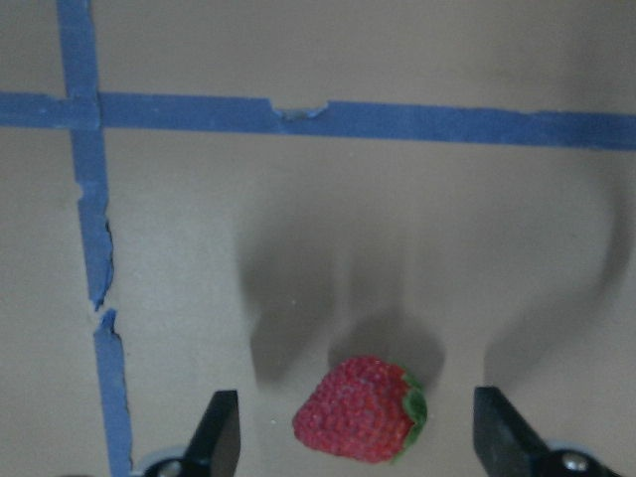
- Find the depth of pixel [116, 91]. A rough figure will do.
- Roughly 5 in
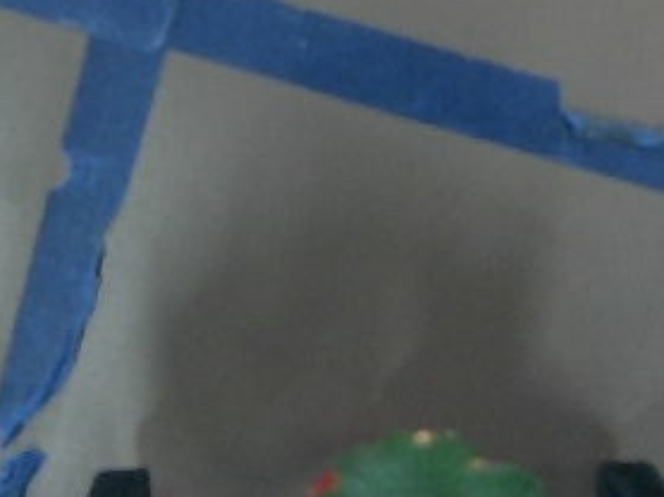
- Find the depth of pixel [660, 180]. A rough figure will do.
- Roughly 6 in
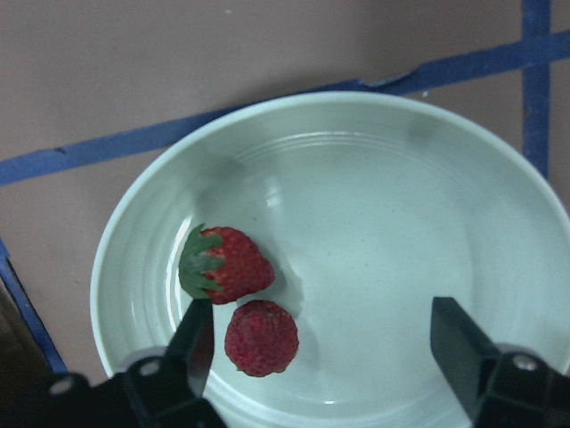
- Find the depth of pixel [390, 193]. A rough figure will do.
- Roughly 6 in
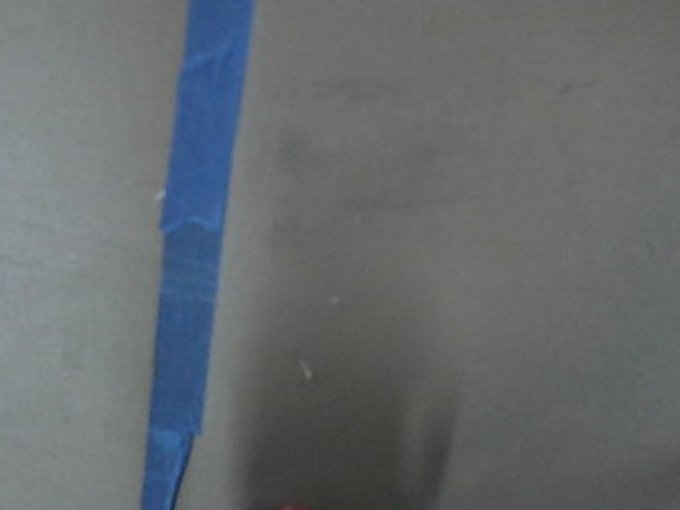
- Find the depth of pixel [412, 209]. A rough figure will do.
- Roughly 5 in
